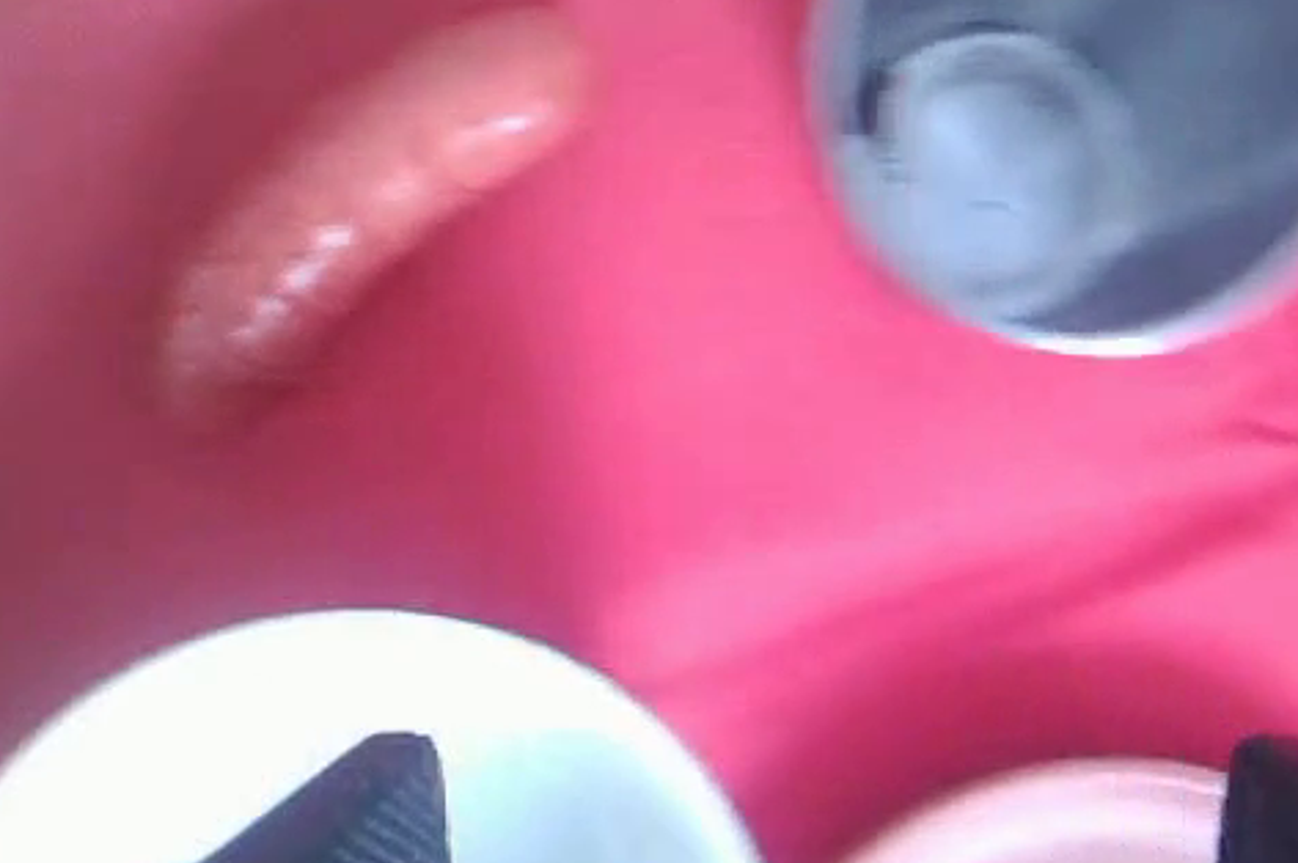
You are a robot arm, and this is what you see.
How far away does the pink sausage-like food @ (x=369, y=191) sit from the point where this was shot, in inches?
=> 8.9in
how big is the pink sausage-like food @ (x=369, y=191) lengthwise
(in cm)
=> 9.2cm
